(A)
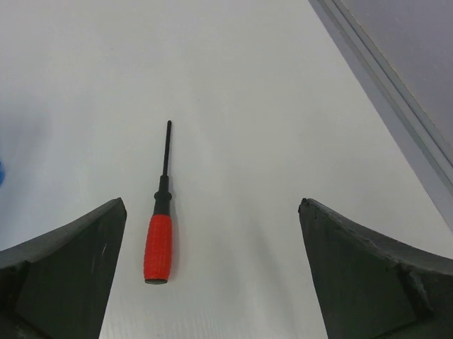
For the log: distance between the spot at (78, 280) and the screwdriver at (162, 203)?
0.177 metres

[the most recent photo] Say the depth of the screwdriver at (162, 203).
0.273 metres

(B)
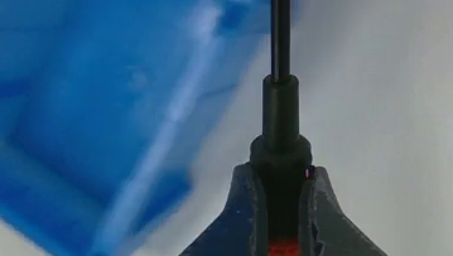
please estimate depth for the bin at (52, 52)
0.386 metres

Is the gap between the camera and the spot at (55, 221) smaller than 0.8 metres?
Yes

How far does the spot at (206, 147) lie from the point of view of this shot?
0.363 metres

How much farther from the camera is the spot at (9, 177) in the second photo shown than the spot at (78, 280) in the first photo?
0.288 metres

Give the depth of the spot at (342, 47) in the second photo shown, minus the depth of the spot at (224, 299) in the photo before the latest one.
0.073 metres

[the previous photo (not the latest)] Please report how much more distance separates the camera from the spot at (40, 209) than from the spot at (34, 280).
0.214 metres

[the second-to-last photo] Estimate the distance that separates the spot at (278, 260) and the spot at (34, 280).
0.217 metres

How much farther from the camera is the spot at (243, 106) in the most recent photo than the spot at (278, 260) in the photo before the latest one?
0.087 metres

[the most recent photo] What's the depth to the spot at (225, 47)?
0.262 metres

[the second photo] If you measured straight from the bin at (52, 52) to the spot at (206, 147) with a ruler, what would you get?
0.125 metres

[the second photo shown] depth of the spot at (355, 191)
0.337 metres

